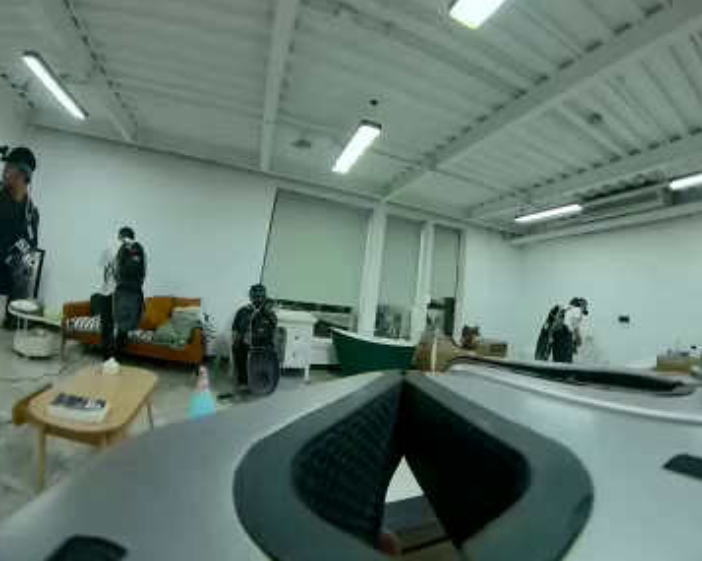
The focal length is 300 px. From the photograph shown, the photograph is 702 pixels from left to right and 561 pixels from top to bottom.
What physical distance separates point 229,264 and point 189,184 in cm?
123.7

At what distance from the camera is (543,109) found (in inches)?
66.74

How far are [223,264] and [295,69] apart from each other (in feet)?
8.89

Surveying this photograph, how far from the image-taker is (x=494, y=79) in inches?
68.02

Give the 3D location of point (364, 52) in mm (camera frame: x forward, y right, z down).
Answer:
(1714, 53, -1591)

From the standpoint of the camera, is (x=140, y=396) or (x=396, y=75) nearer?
(x=140, y=396)

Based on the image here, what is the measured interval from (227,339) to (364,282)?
2.10m

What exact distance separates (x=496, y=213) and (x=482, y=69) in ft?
9.55

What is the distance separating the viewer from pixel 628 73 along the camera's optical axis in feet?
3.99

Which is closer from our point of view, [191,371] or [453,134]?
[453,134]

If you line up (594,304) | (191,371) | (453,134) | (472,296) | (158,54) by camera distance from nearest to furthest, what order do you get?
(158,54) → (453,134) → (191,371) → (594,304) → (472,296)

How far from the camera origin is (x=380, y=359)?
12.496 feet

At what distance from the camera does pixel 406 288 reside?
4884 millimetres

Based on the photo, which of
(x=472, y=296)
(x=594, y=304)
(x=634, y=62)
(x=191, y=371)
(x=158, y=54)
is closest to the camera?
(x=634, y=62)

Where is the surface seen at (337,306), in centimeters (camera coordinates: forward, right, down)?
(451.3, -20.9, 38.6)

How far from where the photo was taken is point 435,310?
5.06 m

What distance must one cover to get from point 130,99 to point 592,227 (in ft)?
21.27

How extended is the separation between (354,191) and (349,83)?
7.262ft

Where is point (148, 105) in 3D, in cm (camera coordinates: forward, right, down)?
(272.6, -236.6, -185.7)

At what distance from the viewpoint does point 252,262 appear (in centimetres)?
404.8

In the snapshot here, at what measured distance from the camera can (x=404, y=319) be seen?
4.90m

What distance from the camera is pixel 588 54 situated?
1194 mm

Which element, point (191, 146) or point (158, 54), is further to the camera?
point (191, 146)
